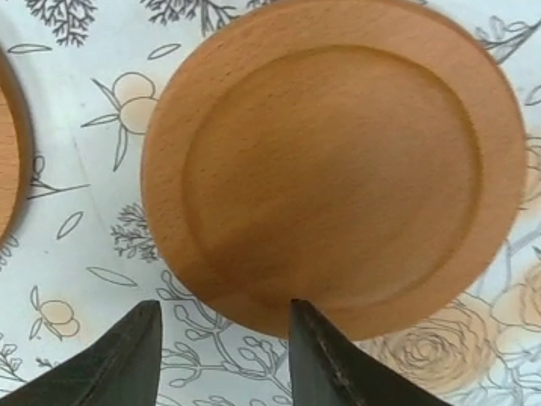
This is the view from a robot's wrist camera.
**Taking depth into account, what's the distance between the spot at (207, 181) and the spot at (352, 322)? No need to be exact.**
2in.

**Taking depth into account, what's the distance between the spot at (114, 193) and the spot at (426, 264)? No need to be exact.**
3in.

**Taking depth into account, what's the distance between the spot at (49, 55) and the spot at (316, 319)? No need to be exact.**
3in.

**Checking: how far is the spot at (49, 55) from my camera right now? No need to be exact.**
5in.

